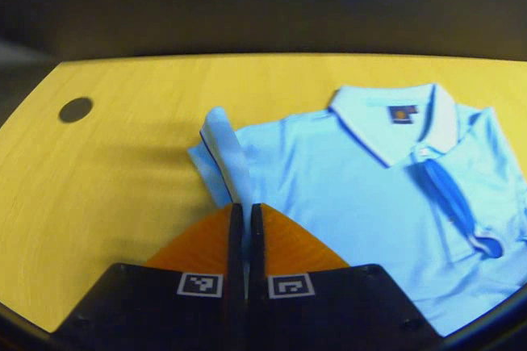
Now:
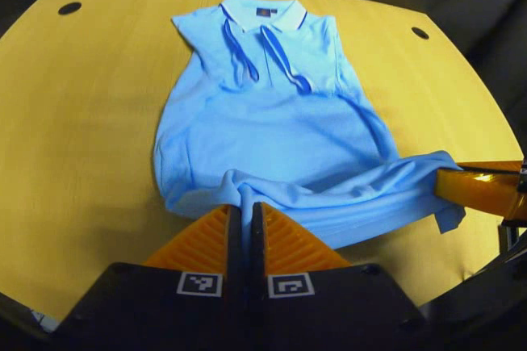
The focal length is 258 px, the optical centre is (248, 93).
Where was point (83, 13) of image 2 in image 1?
[99, 118]
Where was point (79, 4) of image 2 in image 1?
[91, 102]
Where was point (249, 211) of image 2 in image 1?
on the gripper
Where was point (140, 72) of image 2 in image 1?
hidden
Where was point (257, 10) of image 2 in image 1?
[389, 113]
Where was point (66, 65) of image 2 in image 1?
[72, 241]
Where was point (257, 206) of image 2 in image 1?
on the gripper
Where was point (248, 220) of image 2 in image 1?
on the gripper
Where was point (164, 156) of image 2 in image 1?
out of view
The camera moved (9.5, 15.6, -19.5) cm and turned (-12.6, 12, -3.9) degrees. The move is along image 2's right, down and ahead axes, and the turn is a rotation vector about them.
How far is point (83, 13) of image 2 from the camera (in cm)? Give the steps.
Match in image 1: (99, 118)
Lens distortion: too large to triangulate
Depth ≈ 43.2 cm
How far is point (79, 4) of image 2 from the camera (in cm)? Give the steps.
Match in image 1: (91, 102)
Lens distortion: too large to triangulate
Depth ≈ 45.0 cm
